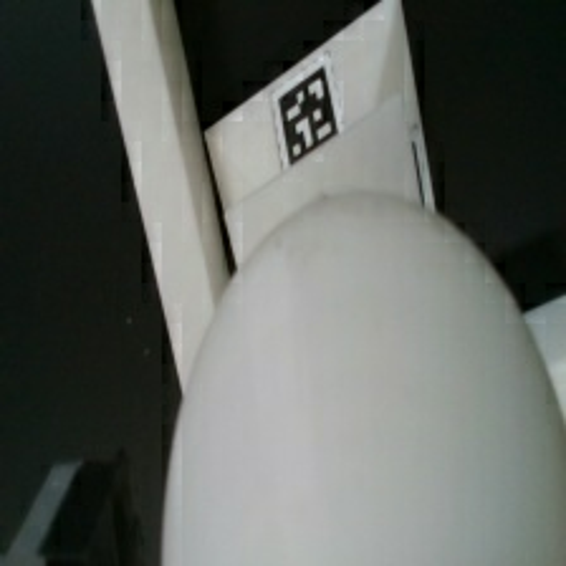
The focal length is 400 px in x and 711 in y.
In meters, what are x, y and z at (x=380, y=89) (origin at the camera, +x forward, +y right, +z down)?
(0.156, 0.036, -0.041)

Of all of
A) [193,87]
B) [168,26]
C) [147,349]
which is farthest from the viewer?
[147,349]

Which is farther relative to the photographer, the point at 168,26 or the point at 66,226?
the point at 66,226

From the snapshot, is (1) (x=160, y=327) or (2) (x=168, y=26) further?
(1) (x=160, y=327)

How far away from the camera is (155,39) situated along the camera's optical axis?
0.143 meters

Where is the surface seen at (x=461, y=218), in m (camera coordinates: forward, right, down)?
(0.176, 0.077, -0.015)

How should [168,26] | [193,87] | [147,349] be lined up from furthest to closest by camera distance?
[147,349] → [193,87] → [168,26]

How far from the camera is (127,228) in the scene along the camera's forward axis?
7.26 inches

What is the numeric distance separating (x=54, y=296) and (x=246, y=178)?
0.101 meters

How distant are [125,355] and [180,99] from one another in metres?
0.082

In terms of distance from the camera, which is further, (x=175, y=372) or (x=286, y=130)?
(x=175, y=372)

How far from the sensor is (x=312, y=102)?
0.159 metres

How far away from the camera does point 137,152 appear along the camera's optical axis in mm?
149

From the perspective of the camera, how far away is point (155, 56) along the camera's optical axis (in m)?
0.143

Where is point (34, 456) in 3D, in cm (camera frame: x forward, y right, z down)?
(20.6, -13.0, 5.2)

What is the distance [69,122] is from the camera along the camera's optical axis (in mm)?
178

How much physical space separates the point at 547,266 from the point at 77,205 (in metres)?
0.212

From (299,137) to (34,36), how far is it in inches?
4.66

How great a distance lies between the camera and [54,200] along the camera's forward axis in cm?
18.4

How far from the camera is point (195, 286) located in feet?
0.512

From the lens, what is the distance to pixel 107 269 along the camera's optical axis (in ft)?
0.617

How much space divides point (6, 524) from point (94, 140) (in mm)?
132

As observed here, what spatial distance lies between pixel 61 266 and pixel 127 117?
0.070m
